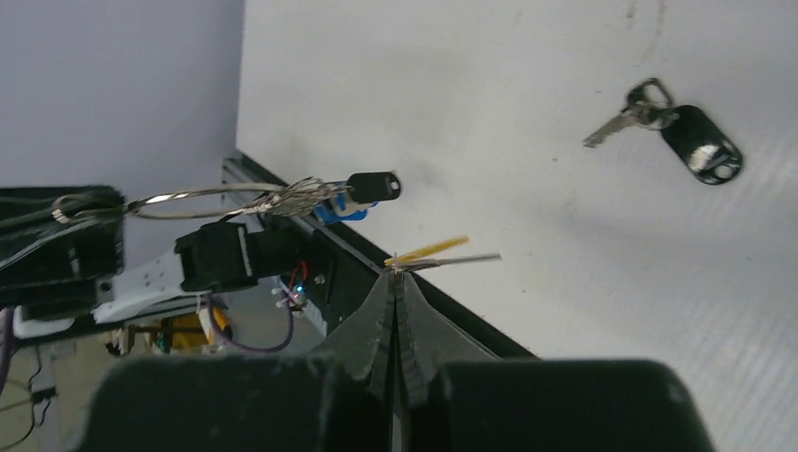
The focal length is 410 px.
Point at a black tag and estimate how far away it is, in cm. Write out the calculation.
Position in the image: (710, 155)
Edges: (674, 118), (732, 178)
Size in pixels = sqrt((732 - 674)**2 + (178 - 118)**2) = 83 px
Actual size ~ 4.2 cm
Distance = focal length * actual size / size in pixels = 410 * 4.2 / 83 = 20.7 cm
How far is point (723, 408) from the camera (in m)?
0.22
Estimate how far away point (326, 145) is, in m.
0.49
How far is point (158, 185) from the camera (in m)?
0.70
